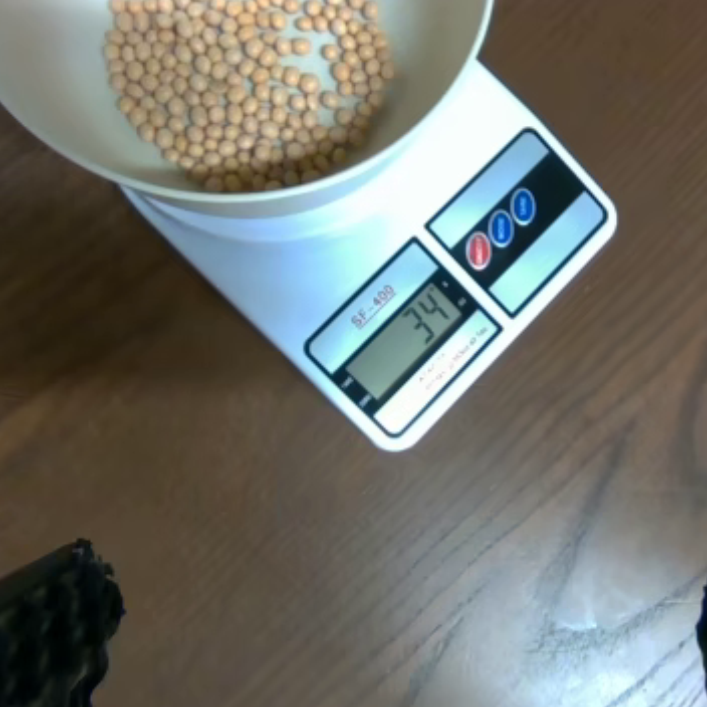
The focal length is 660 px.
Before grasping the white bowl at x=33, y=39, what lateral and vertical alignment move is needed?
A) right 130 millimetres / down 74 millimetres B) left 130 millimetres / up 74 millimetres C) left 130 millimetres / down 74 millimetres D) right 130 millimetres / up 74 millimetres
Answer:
B
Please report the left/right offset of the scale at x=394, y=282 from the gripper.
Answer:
Left 8 millimetres.
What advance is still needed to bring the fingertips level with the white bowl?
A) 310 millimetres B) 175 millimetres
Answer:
B
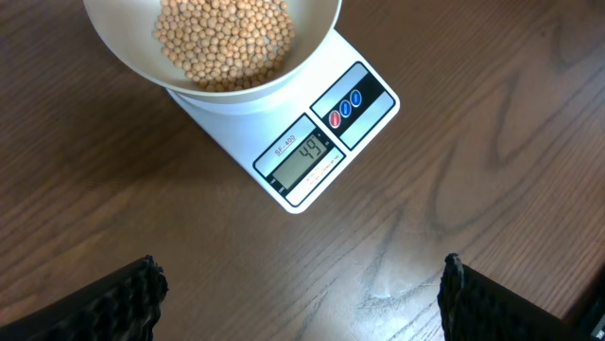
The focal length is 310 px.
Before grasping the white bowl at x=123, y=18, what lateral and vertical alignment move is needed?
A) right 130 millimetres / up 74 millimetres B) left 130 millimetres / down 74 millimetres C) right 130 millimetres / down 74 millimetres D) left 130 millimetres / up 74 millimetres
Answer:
D
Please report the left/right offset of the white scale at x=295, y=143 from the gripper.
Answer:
Left 8 millimetres.
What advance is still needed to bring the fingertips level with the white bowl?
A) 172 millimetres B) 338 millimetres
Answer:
A
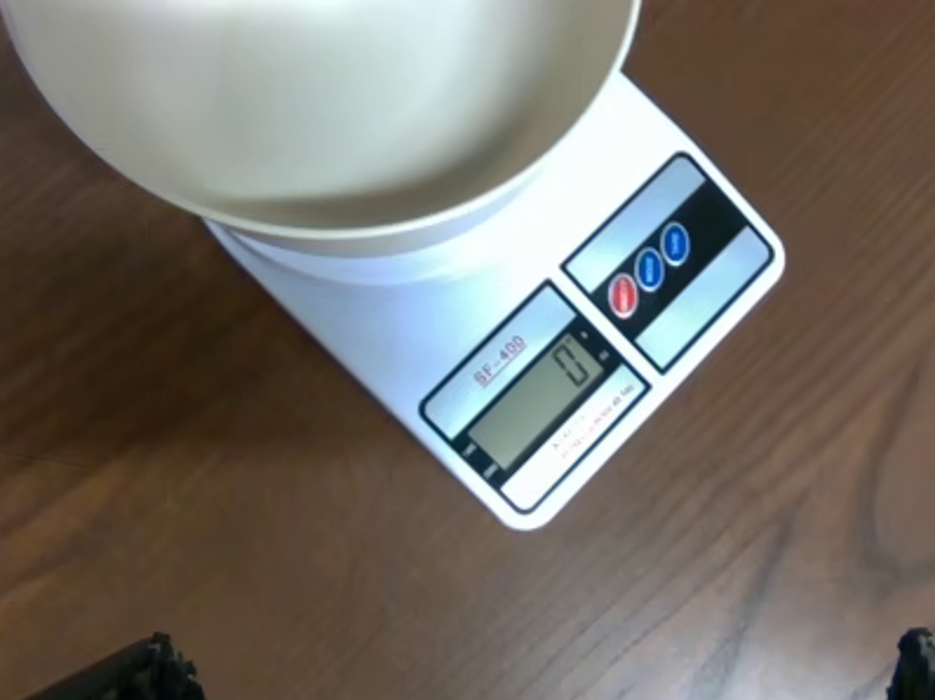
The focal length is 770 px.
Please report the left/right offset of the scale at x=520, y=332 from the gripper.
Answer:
Left 10 millimetres.
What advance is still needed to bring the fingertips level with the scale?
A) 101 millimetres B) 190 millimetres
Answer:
B
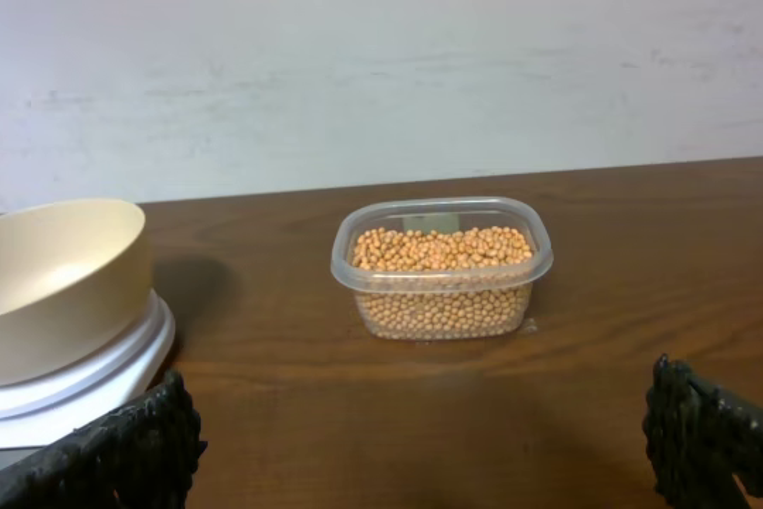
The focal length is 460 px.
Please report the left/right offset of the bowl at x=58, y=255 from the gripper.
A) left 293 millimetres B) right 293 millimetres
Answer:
A
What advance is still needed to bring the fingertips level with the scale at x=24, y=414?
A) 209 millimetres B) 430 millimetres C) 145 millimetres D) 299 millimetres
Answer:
C
